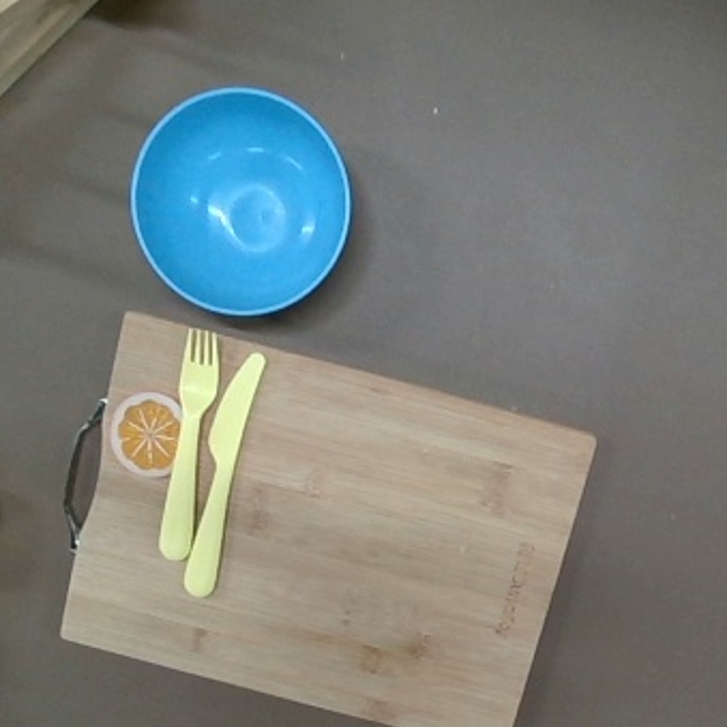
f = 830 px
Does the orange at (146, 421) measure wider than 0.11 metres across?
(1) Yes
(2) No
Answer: (2)
